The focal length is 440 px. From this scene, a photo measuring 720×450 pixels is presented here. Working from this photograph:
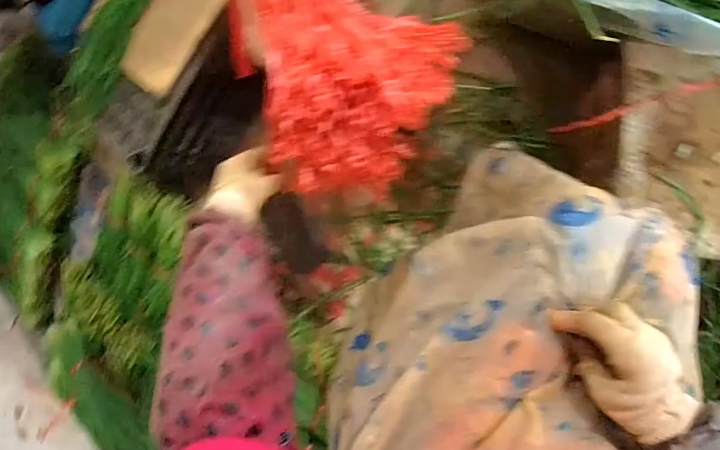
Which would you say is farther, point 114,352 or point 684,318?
point 114,352

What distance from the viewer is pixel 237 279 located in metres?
0.372

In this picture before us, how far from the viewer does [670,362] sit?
0.966ft

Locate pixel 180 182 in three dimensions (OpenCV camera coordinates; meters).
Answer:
(-0.392, -0.089, 0.878)

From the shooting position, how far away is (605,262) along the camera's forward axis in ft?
1.125

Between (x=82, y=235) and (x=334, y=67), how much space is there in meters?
1.048

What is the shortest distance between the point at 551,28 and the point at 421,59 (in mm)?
536

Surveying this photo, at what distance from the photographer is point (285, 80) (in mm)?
429

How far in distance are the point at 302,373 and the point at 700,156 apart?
79.0cm

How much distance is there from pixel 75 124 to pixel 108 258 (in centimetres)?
30.6

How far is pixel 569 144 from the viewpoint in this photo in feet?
2.409

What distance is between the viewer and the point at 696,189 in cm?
47.2

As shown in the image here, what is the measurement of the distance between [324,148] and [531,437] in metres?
0.337

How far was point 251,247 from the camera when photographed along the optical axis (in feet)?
1.306

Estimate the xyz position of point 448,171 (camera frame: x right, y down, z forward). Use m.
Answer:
(0.167, -0.101, 0.806)

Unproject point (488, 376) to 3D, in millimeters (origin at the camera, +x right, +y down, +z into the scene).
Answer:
(109, 134, 354)

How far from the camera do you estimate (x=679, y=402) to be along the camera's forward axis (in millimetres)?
272

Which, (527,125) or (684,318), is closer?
(684,318)

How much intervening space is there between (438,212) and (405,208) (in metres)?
0.067

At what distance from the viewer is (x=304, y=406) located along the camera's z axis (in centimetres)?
76.4

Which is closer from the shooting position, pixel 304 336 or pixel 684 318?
pixel 684 318
